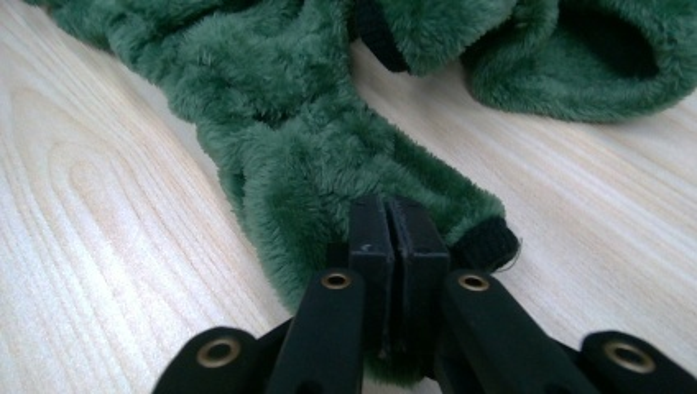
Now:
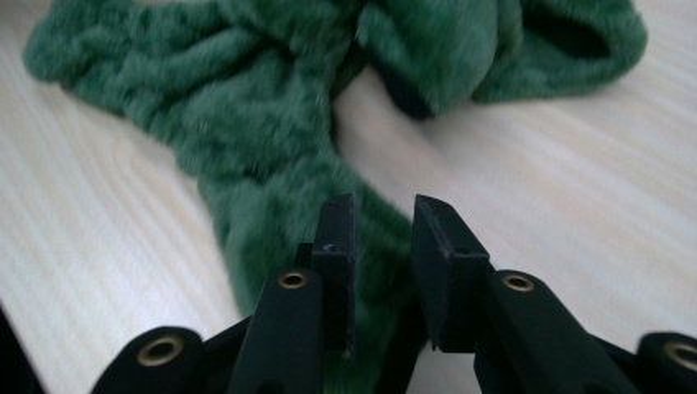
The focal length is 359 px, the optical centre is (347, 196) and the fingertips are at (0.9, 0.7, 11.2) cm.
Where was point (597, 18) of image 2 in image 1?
[650, 17]
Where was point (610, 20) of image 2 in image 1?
[666, 24]
